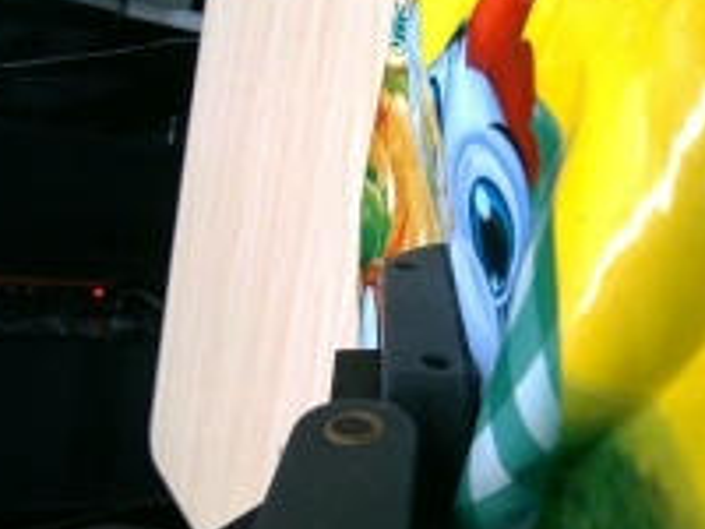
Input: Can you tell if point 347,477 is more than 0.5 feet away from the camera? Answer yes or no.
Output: no
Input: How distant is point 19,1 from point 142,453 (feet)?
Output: 3.2
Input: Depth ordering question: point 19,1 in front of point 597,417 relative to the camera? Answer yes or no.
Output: no
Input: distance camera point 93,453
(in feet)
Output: 5.2
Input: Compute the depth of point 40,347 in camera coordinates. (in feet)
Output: 5.3
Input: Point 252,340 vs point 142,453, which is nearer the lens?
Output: point 252,340
